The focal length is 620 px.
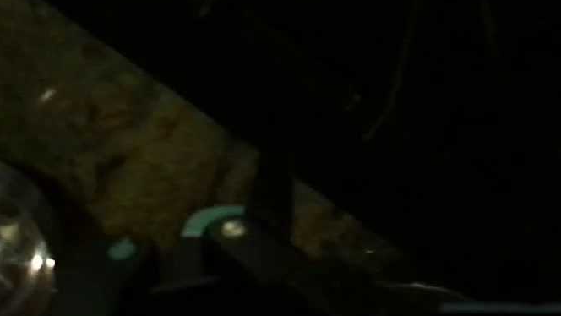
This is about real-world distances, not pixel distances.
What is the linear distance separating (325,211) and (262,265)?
30.1 centimetres

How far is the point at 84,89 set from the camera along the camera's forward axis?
383 mm

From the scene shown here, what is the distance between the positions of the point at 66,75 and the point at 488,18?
0.246 meters

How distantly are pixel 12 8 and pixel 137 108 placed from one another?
0.290 ft

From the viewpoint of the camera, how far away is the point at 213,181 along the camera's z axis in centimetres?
40.3

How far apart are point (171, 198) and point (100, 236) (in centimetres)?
5.6

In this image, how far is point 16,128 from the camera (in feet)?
1.307

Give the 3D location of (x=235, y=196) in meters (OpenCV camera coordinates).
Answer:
(-0.028, 0.024, 0.407)

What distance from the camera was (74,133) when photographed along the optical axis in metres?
0.396

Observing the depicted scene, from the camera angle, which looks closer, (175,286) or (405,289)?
(175,286)

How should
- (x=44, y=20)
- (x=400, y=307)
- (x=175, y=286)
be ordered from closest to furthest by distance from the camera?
(x=400, y=307), (x=175, y=286), (x=44, y=20)

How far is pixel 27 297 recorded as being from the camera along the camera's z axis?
0.402 meters

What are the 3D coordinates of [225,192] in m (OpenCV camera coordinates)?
(-0.035, 0.021, 0.406)

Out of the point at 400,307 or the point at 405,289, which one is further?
the point at 405,289

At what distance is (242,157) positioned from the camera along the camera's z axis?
394mm

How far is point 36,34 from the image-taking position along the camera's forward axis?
14.53 inches

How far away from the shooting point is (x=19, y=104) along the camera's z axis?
39.1 centimetres

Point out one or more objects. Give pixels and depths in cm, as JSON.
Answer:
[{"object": "mottled stone desk", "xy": [82, 114], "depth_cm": 39.0}]
